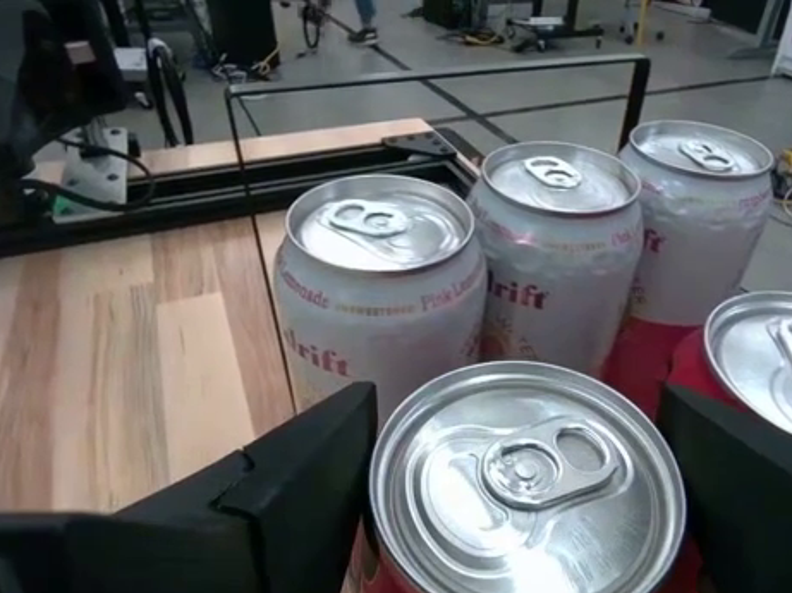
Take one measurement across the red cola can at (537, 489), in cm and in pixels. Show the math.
Actual size: about 5.1 cm
Endpoints: (368, 489), (682, 489)
Size in pixels = 682 - 368 = 314 px
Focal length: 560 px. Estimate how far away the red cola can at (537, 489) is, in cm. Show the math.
Distance from the camera = focal length * actual size / size in pixels = 560 * 5.1 / 314 = 9.1 cm
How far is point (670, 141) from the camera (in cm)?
22.3
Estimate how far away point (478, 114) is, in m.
3.144
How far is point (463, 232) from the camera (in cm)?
16.6
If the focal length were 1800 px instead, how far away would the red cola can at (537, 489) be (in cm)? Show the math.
Distance from the camera = focal length * actual size / size in pixels = 1800 * 5.1 / 314 = 29.2 cm
